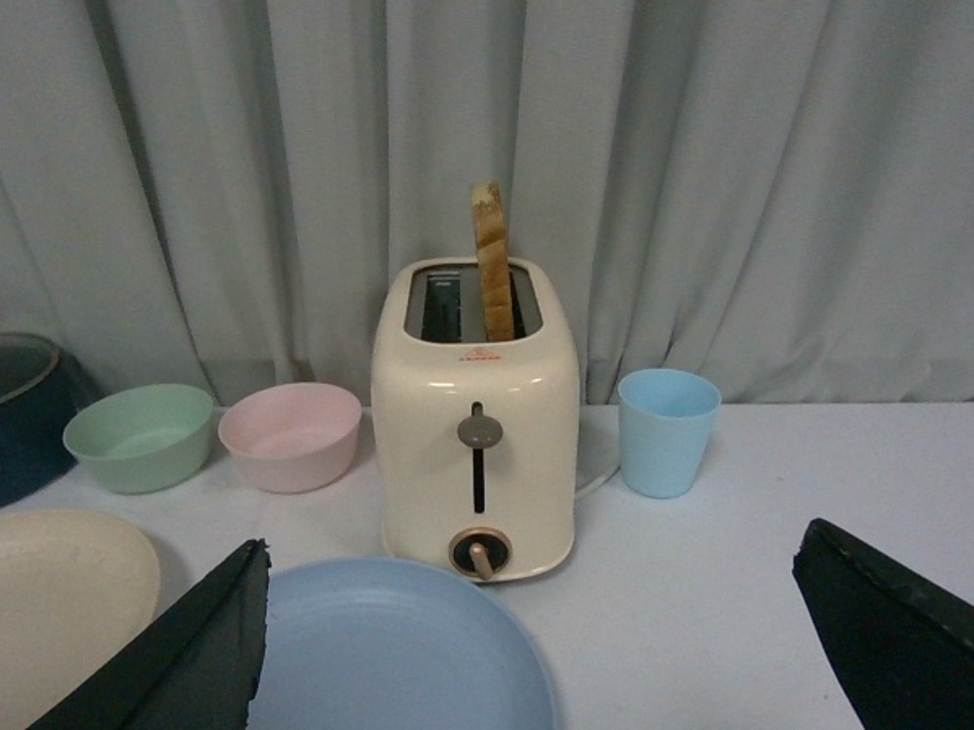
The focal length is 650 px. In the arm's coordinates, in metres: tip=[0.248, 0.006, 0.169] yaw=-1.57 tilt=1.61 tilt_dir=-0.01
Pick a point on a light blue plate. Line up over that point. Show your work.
Light blue plate: pixel (391, 673)
Spot straight below the gripper: below the picture
Error right in the picture ≈ -0.052 m
Error up in the picture ≈ 0.181 m
Picture right, in the arm's axes = (cos(yaw), sin(yaw)) = (cos(-1.57), sin(-1.57)) = (0.001, -1.000)
Picture up, in the arm's axes = (-sin(yaw), cos(yaw)) = (1.000, 0.001)
Move = error right × picture right + error up × picture up = -0.052 × (0.001, -1.000) + 0.181 × (1.000, 0.001) = (0.181, 0.052) m
Target = tip + move = (0.248, 0.006) + (0.181, 0.052) = (0.429, 0.058) m
Length of the move = √(0.181² + 0.052²) = 0.188 m
Lined up before the move (within 0.02 m)? 0.188 ≥ 0.02, so no
